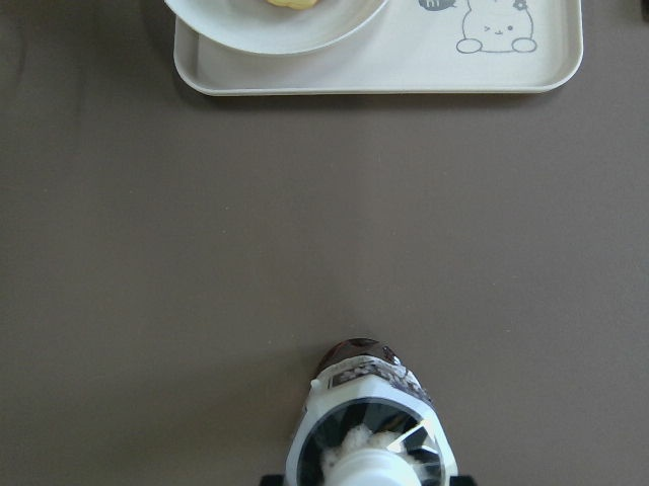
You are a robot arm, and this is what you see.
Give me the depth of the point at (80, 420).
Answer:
Looks like 348 mm.
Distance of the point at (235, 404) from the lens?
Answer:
The camera is 343 mm from the point at (235, 404).
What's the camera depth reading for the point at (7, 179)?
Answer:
It's roughly 374 mm from the lens.
